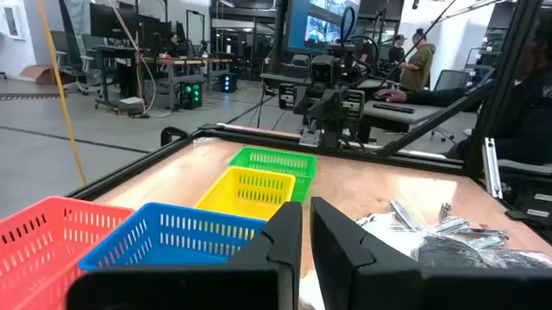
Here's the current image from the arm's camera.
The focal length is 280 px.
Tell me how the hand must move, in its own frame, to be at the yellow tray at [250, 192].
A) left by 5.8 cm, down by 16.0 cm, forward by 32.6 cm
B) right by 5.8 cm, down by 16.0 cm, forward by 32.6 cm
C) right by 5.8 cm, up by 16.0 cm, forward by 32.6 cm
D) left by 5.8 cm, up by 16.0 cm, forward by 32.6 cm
A) left by 5.8 cm, down by 16.0 cm, forward by 32.6 cm
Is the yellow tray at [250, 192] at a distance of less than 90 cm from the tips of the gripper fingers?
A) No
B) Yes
B) Yes
